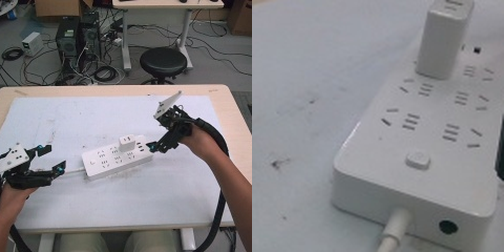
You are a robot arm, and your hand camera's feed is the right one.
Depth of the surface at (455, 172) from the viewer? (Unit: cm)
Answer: 21.1 centimeters
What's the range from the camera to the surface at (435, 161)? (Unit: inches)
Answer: 8.5 inches
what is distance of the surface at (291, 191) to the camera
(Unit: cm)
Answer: 22.8 centimeters
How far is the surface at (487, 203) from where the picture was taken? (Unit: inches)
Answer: 7.7 inches
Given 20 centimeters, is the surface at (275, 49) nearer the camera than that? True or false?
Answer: false
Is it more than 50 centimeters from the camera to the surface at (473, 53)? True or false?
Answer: false
